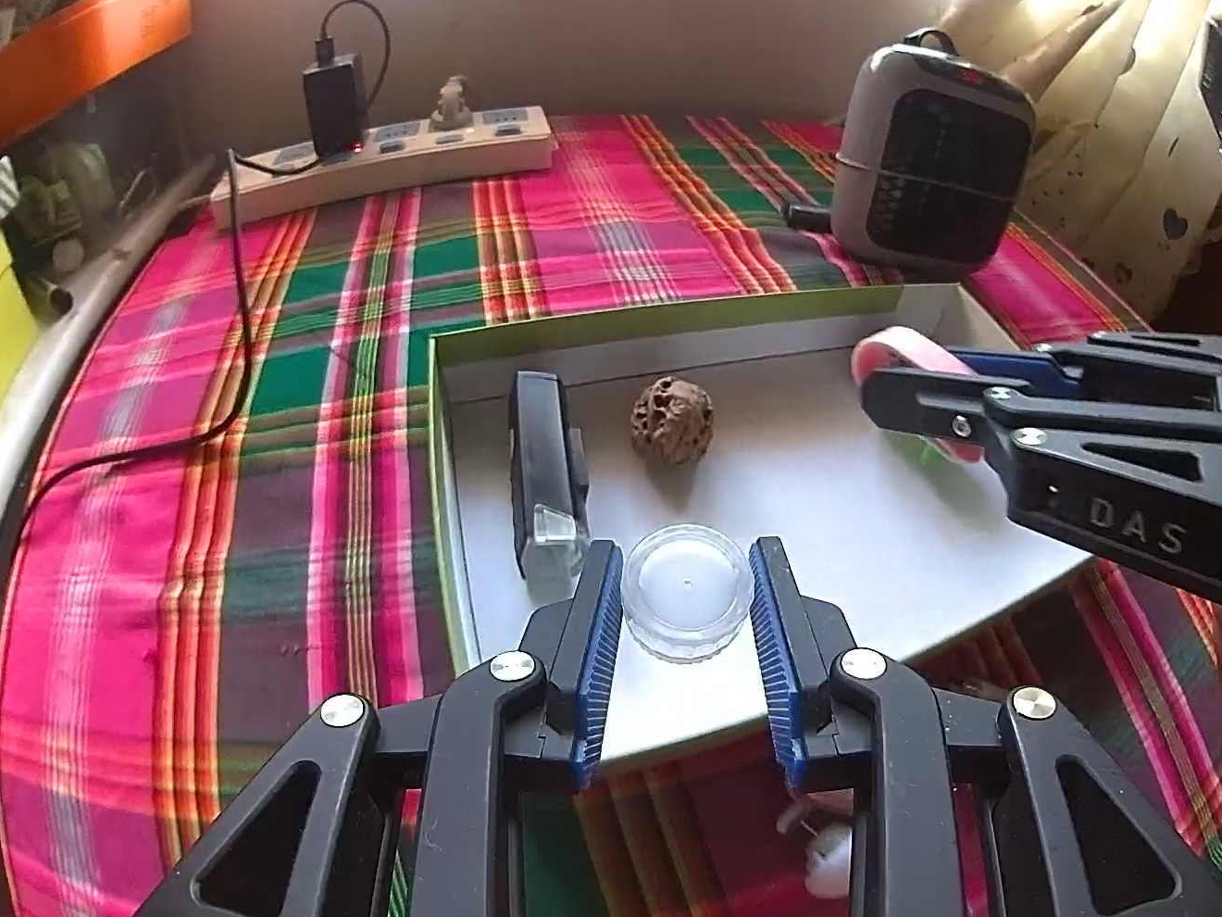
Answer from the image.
### In the real world, how wide is the walnut, in millimeters?
27 mm

### Give me the depth of the walnut. In millimeters, please.
186 mm

